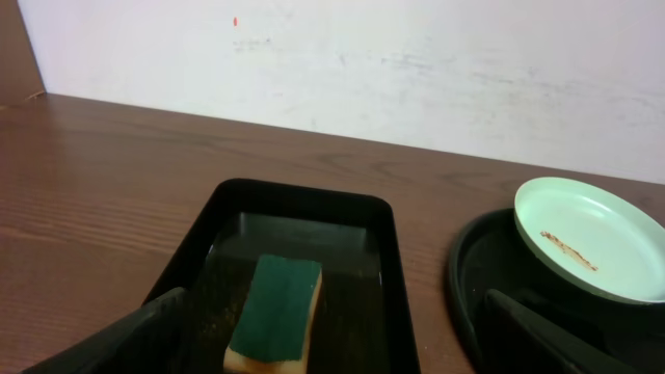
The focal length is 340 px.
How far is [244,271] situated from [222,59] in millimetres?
383

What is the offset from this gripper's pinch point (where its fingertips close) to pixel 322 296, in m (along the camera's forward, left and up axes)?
(0.204, 0.010, -0.063)

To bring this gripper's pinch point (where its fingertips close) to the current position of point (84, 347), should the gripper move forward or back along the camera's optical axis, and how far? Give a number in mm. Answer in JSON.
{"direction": "back", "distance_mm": 34}

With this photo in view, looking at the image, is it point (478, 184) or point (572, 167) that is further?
point (572, 167)

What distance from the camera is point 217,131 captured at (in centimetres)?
56.3

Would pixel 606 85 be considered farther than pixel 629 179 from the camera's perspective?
No

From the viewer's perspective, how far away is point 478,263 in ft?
1.194

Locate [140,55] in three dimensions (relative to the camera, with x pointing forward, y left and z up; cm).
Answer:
(55.6, 32.4, 22.0)

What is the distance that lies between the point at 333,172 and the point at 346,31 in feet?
0.705

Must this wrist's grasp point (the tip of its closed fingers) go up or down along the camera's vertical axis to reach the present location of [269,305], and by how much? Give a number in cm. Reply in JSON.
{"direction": "down", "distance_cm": 5.3}

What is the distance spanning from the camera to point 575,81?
0.524 meters

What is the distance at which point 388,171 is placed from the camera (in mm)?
522

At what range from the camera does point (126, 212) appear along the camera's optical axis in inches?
14.27

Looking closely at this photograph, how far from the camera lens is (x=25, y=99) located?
0.571m

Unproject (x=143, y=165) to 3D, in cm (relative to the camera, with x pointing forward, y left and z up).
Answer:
(44.6, 25.4, 2.9)

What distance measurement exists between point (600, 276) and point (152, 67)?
692 mm

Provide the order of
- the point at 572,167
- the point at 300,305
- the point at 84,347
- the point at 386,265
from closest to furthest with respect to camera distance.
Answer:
the point at 84,347 → the point at 300,305 → the point at 386,265 → the point at 572,167

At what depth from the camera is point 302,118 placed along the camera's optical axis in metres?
0.591

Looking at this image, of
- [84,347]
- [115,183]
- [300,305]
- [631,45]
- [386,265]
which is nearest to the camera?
[84,347]

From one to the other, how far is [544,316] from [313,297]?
0.729 feet

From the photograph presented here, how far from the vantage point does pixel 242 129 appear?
58.4 centimetres

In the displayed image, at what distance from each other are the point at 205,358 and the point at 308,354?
73 mm

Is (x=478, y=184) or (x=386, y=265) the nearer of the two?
(x=386, y=265)

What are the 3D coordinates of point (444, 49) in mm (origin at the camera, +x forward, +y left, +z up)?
(511, -166, 211)

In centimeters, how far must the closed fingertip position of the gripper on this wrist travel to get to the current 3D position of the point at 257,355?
15.2

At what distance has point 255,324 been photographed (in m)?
0.233

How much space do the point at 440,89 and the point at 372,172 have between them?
0.180 metres
